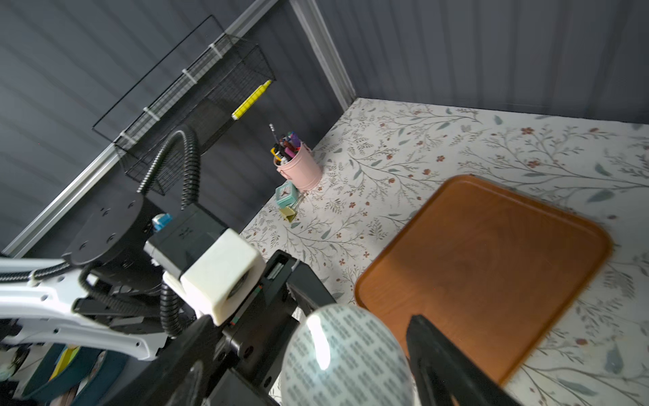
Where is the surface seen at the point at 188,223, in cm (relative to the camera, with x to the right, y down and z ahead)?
(-5.9, 1.0, 10.7)

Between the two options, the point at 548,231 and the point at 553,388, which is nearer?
the point at 553,388

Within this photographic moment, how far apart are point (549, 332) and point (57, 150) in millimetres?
898

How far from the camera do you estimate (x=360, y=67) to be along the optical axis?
2.284 ft

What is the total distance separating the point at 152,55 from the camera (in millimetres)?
512

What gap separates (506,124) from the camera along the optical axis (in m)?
0.444

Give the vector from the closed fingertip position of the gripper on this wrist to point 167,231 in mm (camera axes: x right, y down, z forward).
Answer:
(-67, -37, 8)

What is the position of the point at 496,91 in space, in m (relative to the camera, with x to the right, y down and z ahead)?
(0.371, -0.204, 0.461)

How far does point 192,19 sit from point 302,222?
1.705 ft

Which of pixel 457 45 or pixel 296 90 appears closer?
pixel 457 45

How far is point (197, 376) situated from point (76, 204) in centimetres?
69.6

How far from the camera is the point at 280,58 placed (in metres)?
0.670

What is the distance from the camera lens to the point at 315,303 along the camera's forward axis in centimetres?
15.6

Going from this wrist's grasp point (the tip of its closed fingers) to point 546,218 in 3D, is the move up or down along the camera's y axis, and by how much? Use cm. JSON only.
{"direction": "up", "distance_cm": 2.4}

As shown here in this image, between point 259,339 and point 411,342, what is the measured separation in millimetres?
106

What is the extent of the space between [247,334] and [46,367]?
993mm

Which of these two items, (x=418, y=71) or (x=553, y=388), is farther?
(x=418, y=71)

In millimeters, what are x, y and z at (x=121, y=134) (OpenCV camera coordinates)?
(-439, -137, 517)

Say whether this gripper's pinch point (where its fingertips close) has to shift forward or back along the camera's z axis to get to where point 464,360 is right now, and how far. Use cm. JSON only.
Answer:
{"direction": "back", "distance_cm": 2.7}

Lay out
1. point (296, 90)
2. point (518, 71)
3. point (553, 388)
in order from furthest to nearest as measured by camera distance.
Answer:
1. point (296, 90)
2. point (518, 71)
3. point (553, 388)

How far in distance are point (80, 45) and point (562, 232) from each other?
885 mm

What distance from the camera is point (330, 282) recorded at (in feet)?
1.543

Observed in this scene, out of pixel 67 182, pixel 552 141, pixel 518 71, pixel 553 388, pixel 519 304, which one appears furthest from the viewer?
pixel 67 182

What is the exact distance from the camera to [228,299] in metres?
0.105

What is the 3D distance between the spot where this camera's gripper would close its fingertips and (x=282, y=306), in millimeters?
86

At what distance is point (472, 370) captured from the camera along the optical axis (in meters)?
0.064

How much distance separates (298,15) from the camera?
25.67 inches
